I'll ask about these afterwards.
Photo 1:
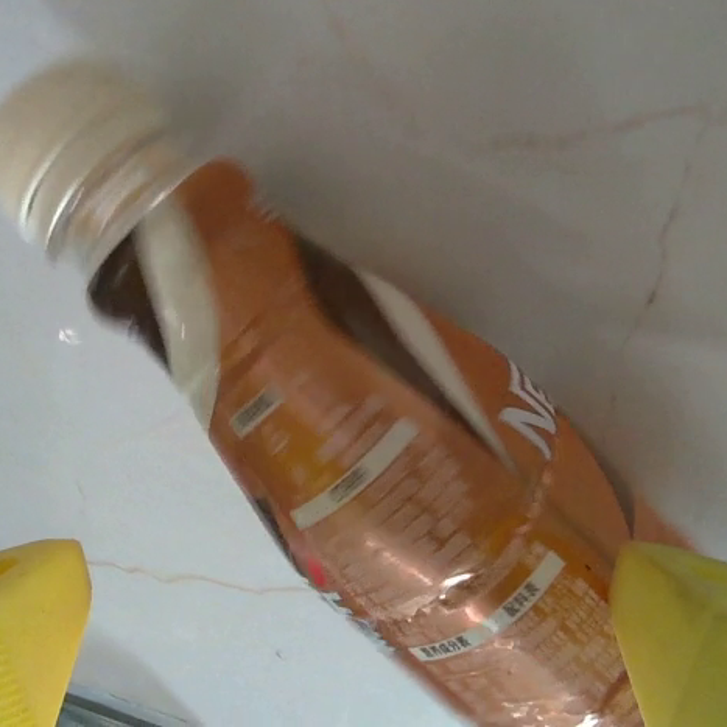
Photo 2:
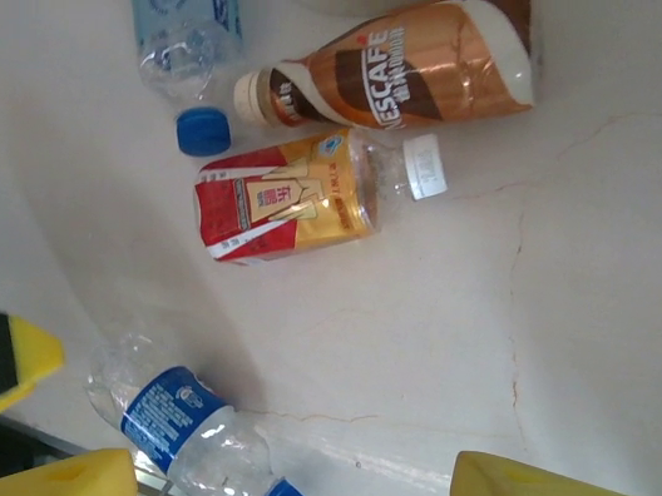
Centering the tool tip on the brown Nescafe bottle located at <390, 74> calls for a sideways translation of five centimetres to the right.
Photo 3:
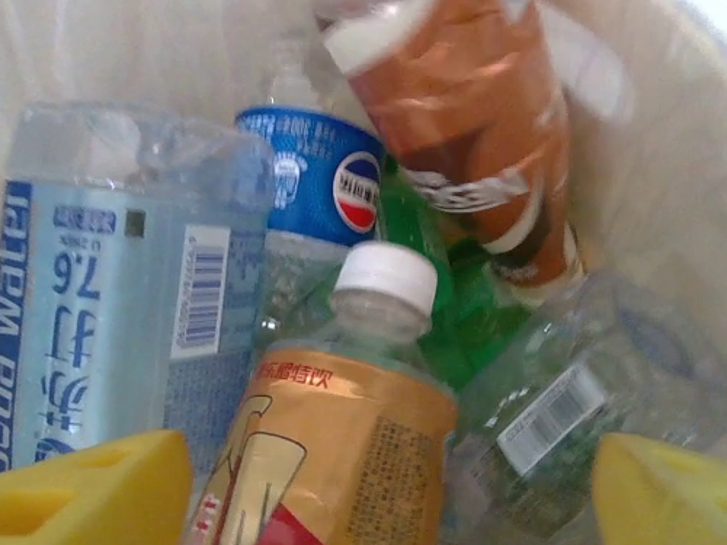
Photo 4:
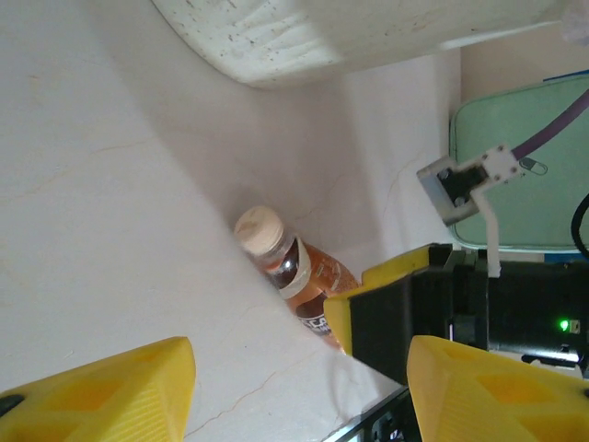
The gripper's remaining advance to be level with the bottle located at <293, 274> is sixteen centimetres.
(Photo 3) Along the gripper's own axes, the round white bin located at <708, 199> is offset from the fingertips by eight centimetres to the right, two centimetres up and seven centimetres forward.
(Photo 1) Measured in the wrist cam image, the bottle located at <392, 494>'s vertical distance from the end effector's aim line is one centimetre up.
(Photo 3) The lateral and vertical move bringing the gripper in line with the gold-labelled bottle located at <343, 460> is one centimetre to the left and three centimetres down.
